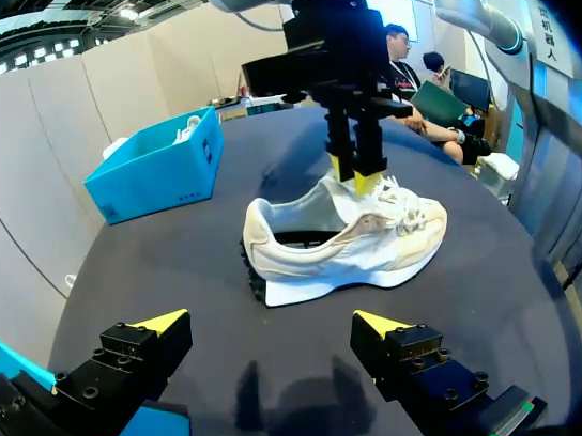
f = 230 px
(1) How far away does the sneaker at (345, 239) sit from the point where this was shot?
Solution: 21.4 cm.
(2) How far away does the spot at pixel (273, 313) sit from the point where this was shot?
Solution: 25.5 cm.
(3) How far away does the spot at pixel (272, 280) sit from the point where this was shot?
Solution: 24.6 cm.
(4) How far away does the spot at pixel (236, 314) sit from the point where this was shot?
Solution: 25.7 cm.
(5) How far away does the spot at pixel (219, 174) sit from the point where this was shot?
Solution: 54.6 cm.
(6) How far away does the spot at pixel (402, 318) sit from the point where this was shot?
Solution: 22.6 cm.
